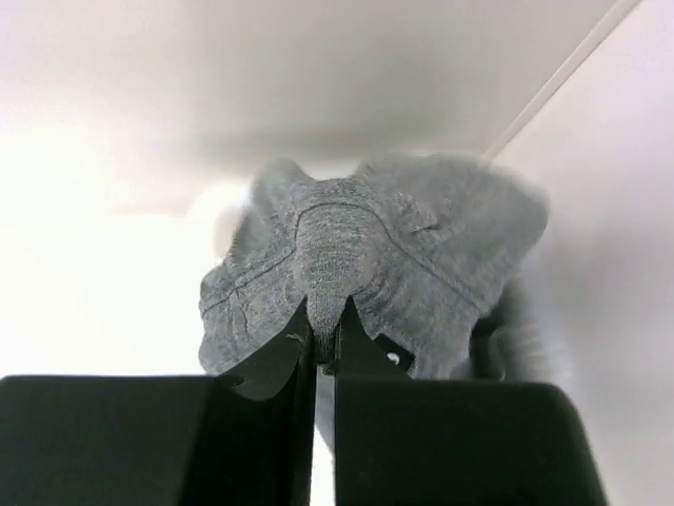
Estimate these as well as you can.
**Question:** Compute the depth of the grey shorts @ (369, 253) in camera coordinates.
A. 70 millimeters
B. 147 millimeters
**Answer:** B

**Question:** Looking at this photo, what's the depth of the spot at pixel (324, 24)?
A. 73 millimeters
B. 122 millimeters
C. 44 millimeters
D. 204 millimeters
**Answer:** D

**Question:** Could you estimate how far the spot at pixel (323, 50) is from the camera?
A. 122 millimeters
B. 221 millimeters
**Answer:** B

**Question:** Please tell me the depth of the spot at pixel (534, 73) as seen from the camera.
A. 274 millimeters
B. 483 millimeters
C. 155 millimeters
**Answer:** A

